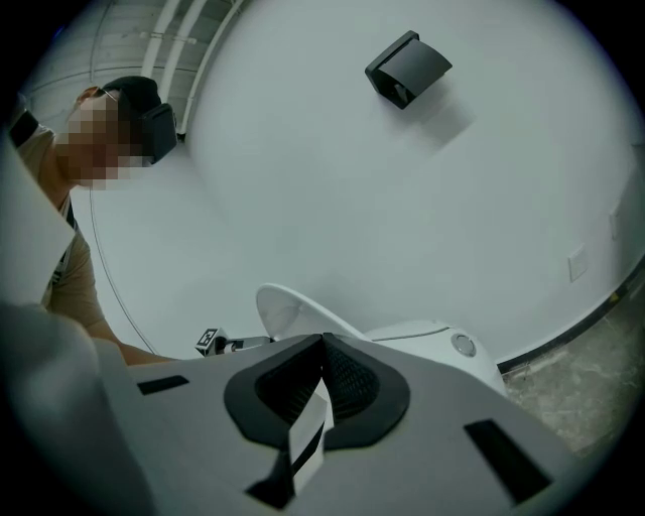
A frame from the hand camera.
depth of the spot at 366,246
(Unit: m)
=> Approx. 0.481 metres
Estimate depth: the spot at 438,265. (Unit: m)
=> Approx. 0.376 metres
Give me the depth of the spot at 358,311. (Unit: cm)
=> Approx. 60.7 centimetres
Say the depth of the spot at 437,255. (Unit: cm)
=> Approx. 37.0 centimetres
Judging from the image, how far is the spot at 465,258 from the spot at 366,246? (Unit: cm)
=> Approx. 29.4 centimetres
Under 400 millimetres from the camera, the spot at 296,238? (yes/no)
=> No
